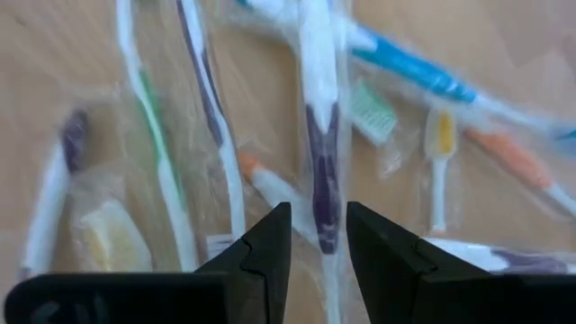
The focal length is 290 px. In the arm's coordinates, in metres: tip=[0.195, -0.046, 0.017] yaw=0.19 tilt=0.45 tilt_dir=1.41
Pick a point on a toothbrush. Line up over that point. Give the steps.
Toothbrush: pixel (171, 187)
Where the gripper would land: (309, 209)
Offset right in the image ≈ -0.057 m
Offset up in the image ≈ 0.009 m
Image right, in the arm's axes = (cos(yaw), sin(yaw)) = (cos(0.19), sin(0.19)) = (0.982, 0.189)
Image up, in the arm's axes = (-sin(yaw), cos(yaw)) = (-0.189, 0.982)
Move = offset right · image right + offset up · image up = -0.057 · (0.982, 0.189) + 0.009 · (-0.189, 0.982) = (-0.058, -0.002) m
Target = tip + move = (0.195, -0.046) + (-0.058, -0.002) = (0.137, -0.048) m
Length of the move = √((-0.058)² + (-0.002)²) = 0.058 m
Lined up before the move (within 0.02 m)? 0.058 ≥ 0.02, so no
